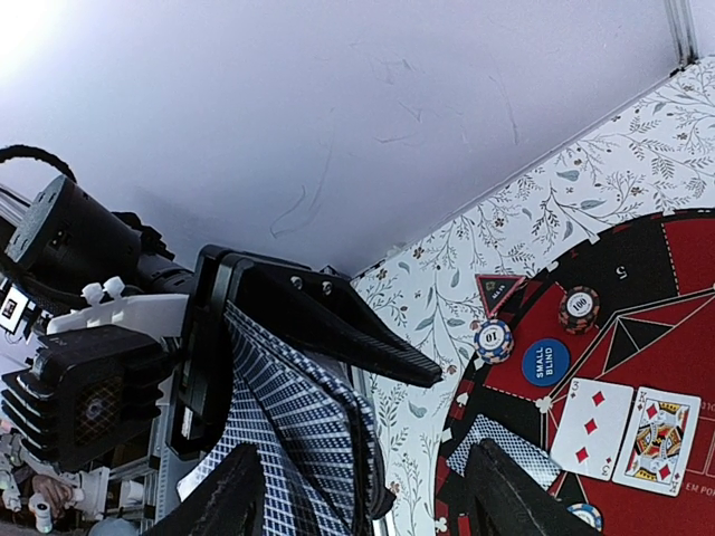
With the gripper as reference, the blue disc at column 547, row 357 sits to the right.
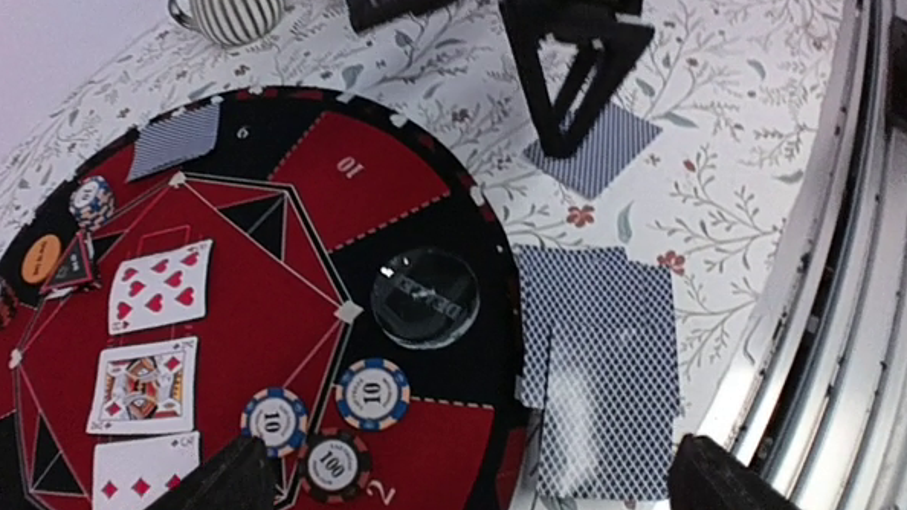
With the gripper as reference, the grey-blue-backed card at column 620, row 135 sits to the right.
